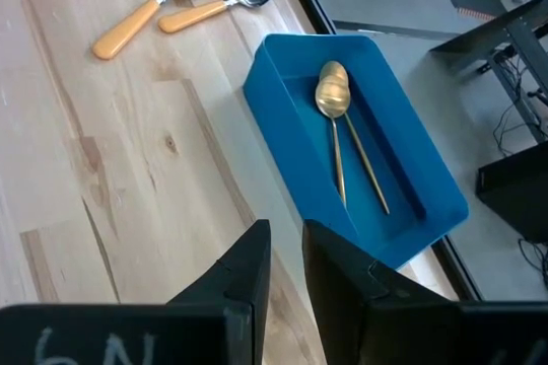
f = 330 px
> The spoon at pixel (173, 23), relative to the gripper: left side or right side?
Left
> Measure the gap from the fingertips to the blue bin at pixel (427, 203). (in inches)
14.3 inches
> gripper pushed 20 inches where it points... still short of the spoon at pixel (173, 23)? Return a boolean.
False
> Do the fingers need to come up or go down in the wrist cam's view to aim at the spoon at pixel (173, 23)?
Up
